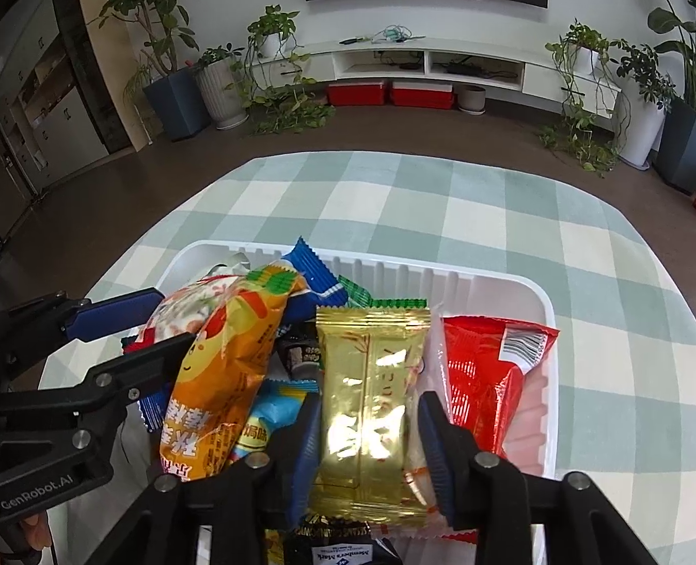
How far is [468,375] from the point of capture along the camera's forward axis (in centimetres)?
12.3

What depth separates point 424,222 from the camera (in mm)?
252

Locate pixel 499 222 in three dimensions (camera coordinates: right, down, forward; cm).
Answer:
(12.7, -5.4, 24.4)

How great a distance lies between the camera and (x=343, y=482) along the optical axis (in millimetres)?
89

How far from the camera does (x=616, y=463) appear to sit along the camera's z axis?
11.1 centimetres

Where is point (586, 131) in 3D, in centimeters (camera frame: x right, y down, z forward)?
(114.1, -79.9, 110.4)

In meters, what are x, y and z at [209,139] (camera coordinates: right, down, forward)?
(-0.904, -0.949, 1.775)

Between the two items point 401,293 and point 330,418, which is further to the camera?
point 401,293

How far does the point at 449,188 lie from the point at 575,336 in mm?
171

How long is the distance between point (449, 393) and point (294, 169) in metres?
0.292

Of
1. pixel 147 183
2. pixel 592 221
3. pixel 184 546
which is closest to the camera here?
pixel 184 546

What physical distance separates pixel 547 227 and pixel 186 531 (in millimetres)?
299

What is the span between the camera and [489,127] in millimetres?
1358

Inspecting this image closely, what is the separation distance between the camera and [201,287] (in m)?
0.143

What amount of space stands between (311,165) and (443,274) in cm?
21.6

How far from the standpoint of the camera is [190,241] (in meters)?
0.290

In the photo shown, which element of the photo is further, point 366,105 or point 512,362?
point 366,105

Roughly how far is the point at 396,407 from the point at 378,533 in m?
0.060

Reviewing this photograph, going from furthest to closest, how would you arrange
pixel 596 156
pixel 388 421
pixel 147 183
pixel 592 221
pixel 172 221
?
pixel 147 183 > pixel 596 156 > pixel 172 221 > pixel 592 221 > pixel 388 421

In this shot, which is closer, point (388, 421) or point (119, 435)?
point (388, 421)

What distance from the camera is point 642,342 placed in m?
0.153

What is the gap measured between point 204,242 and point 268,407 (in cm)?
15.8

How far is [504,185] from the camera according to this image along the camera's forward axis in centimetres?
26.9
